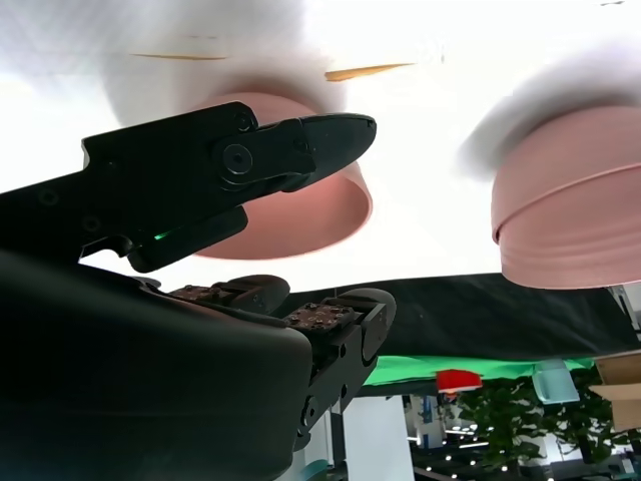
Looking at this photo, is pixel 149,110 or pixel 78,388 farther from where the picture was taken? pixel 149,110
Tell me how far it is between pixel 62,56 and pixel 416,73. I need it in centimeters. Roughly is fine. about 17 cm
Camera distance of pixel 416,73? I need it in centimeters. Roughly is fine. about 21 cm
What distance separates pixel 62,56 from the camera? I need it in centimeters. Roughly is fine. about 17 cm
Can you tell me whether pixel 32,173 or pixel 576,444 is closer to the camera? pixel 32,173
Report the point-to-point distance between pixel 78,388 and pixel 496,435. I need it in centimeters. Roughly is fine. about 375 cm
How far into the scene is pixel 496,435, counting from the camera? I need it in centimeters. Roughly is fine. about 317 cm
